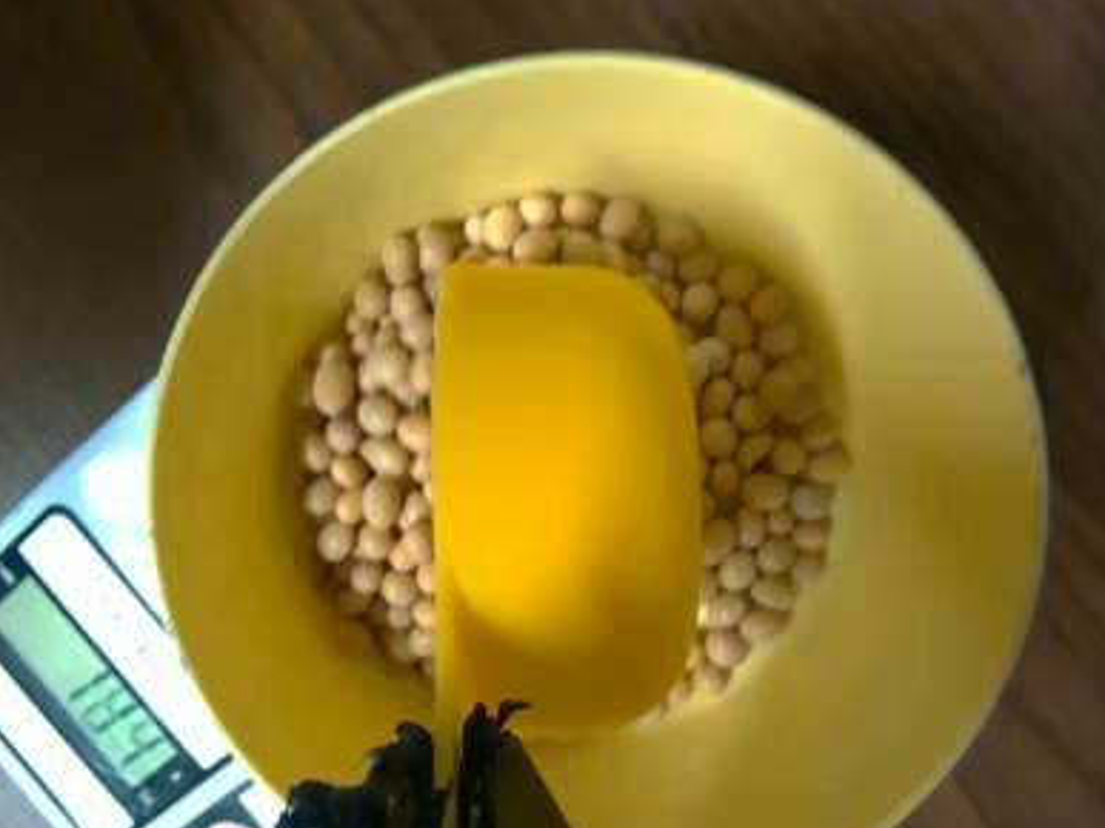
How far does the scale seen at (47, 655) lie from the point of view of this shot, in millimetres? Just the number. 209
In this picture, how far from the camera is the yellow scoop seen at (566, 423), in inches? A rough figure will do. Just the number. 5
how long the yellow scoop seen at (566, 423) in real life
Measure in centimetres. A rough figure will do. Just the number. 6
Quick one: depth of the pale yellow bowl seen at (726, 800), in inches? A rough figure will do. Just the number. 6
